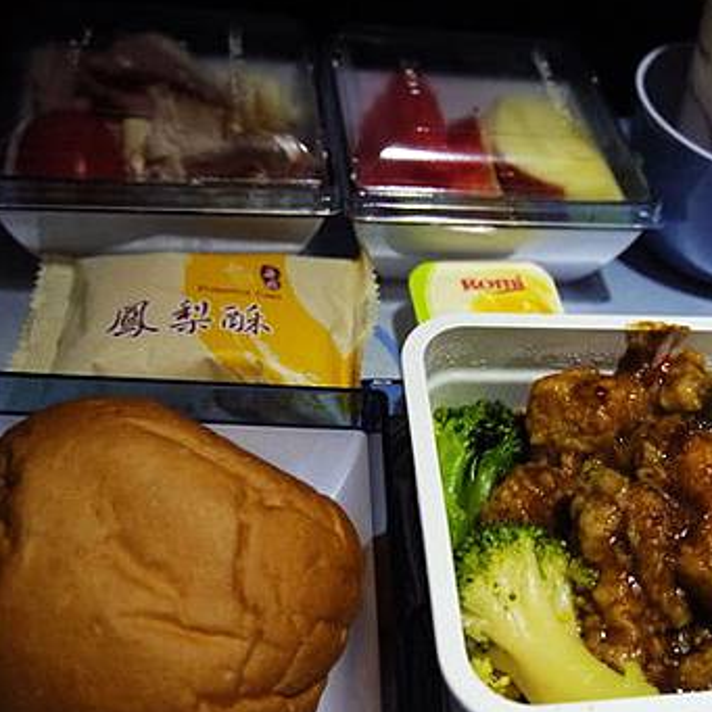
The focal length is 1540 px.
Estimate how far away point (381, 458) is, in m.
0.418
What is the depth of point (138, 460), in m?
0.358
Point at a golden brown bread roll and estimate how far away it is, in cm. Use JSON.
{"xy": [138, 604], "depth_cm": 34.2}
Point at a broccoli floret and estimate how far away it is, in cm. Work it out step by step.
Location: (533, 616)
Edge pixels: (472, 533), (589, 700)
Apparent size = √((589 - 472)² + (700 - 533)²) = 204 px
Physical size ≈ 5.0 cm
Depth = focal length · physical size / apparent size = 1540 · 5.0 / 204 = 37.7 cm
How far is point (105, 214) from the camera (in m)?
0.462
